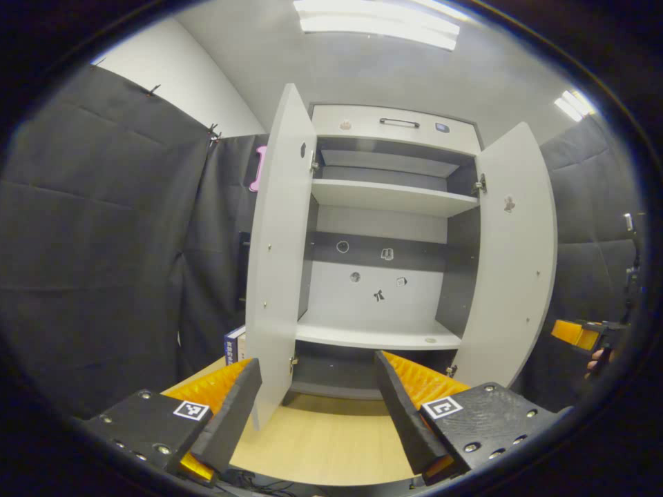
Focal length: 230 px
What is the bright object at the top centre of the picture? A ceiling light
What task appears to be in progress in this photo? A two-fingered gripper appears to be opening or closing the doors of a cabinet.
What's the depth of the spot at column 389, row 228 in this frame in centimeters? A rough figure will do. 87 cm.
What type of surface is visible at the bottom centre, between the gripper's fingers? A light wooden surface
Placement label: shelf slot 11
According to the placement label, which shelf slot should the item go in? The item should go in shelf slot 11.
